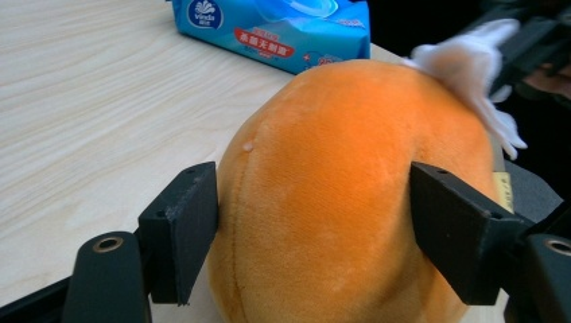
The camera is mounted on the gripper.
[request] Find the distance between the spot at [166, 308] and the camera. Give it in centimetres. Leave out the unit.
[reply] 13.3
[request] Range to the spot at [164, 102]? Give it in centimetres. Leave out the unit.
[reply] 22.6
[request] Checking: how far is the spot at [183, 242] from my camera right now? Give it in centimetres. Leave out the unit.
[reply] 6.8
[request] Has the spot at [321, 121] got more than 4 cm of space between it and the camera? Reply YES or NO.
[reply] YES
